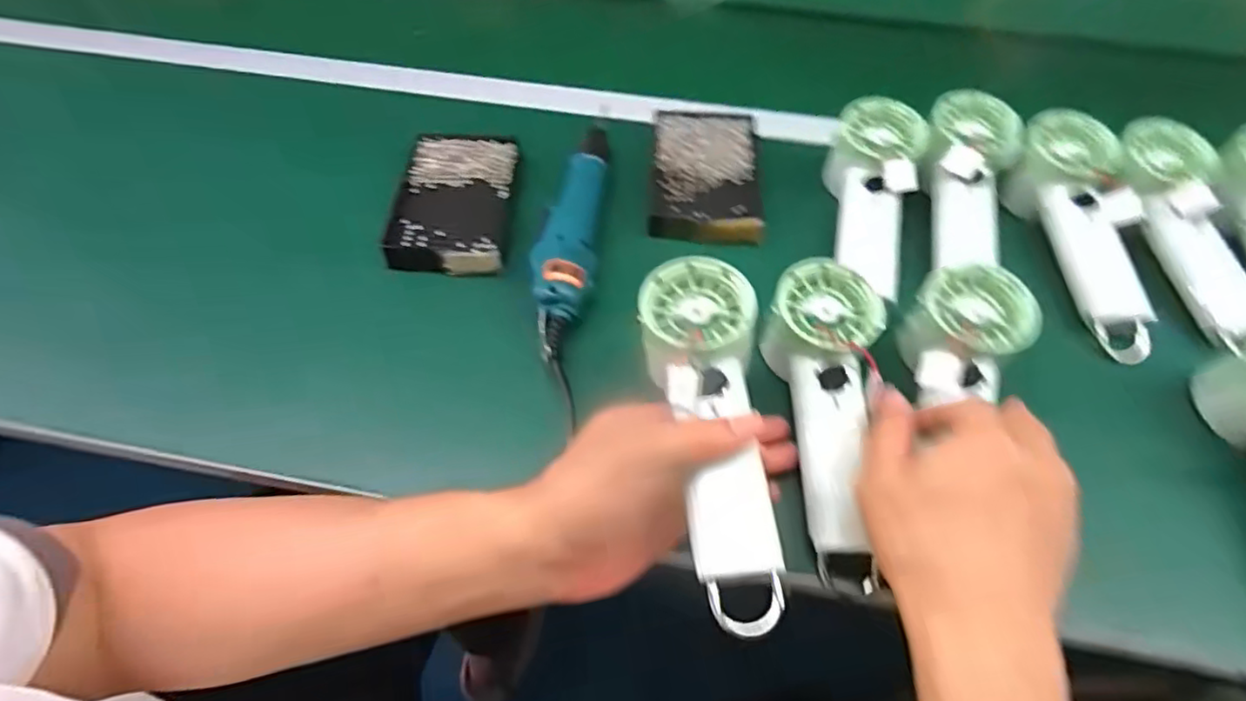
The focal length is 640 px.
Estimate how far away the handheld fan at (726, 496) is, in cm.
34.4
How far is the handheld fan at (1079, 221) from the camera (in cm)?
48.4
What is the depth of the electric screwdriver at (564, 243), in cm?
48.9
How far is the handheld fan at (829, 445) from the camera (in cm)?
39.7
